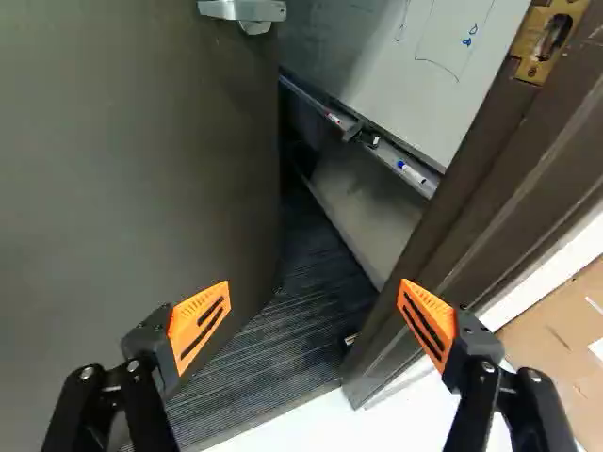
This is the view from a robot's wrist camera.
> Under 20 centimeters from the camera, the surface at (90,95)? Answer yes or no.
No.
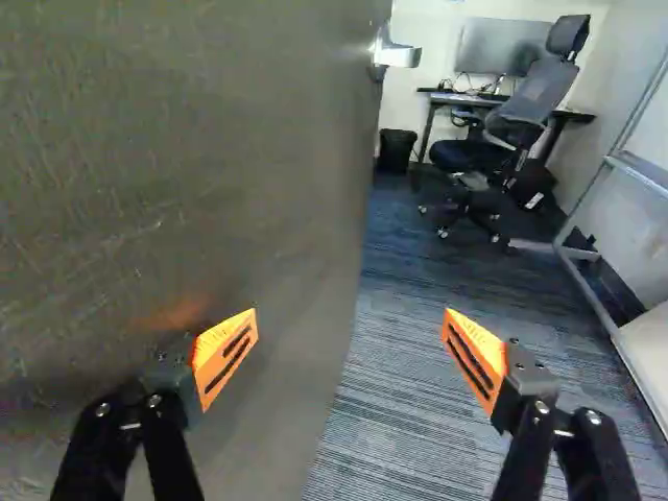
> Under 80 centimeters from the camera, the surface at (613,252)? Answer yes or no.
No.
